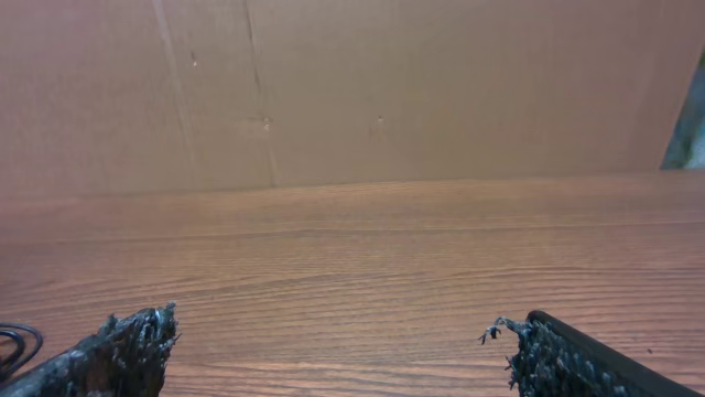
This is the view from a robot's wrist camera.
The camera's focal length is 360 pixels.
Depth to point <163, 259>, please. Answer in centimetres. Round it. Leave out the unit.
46
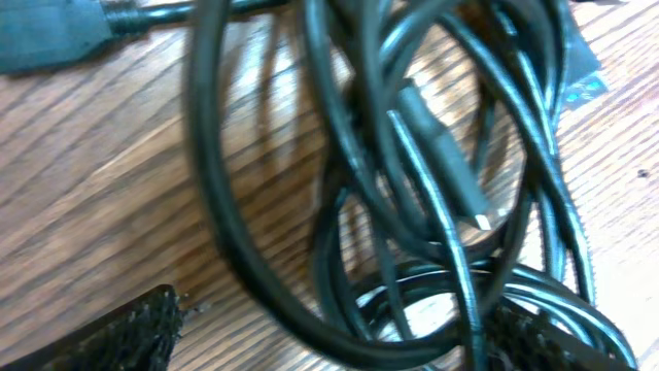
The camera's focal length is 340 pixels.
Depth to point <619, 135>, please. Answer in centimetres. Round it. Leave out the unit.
12
